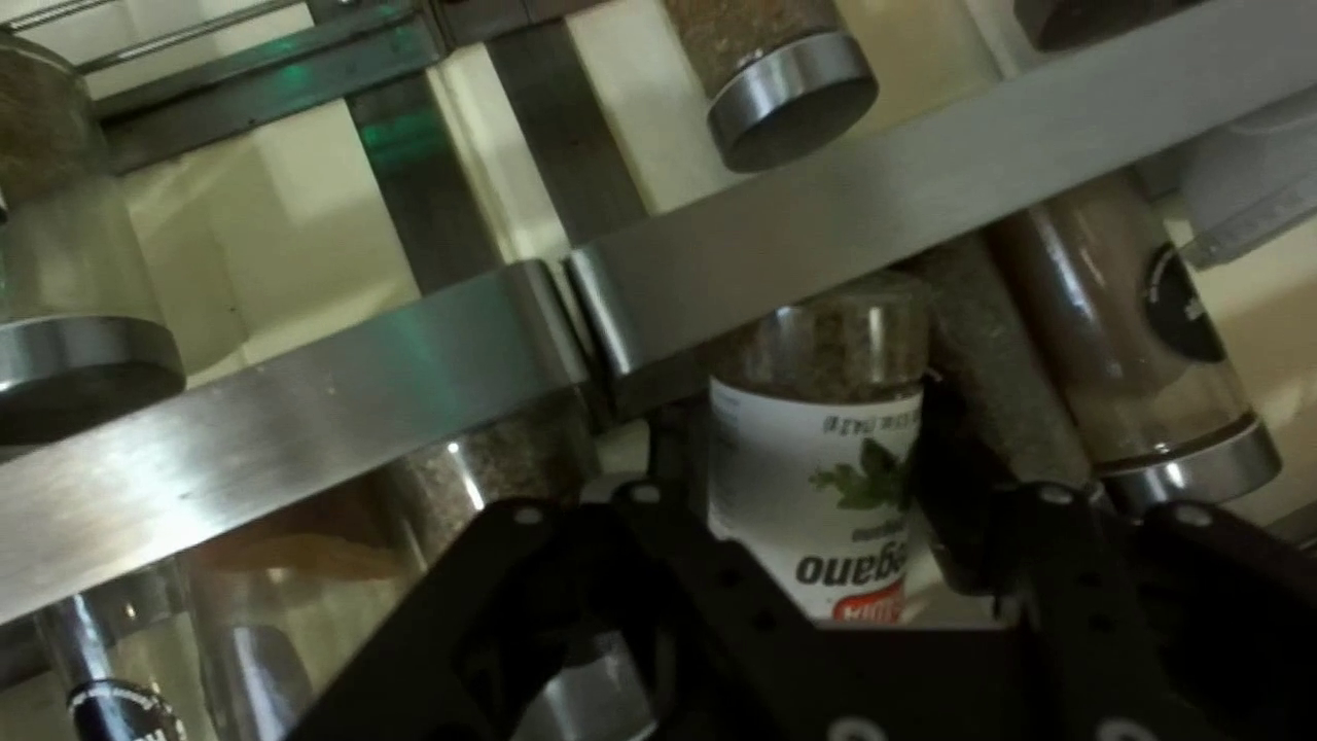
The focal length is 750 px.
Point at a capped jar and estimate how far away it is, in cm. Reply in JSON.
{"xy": [1141, 341], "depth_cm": 18.0}
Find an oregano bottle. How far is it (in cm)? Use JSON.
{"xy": [813, 503], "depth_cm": 14.6}
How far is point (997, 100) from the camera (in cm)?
14.5
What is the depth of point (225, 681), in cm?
14.6
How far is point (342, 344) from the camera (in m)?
0.13
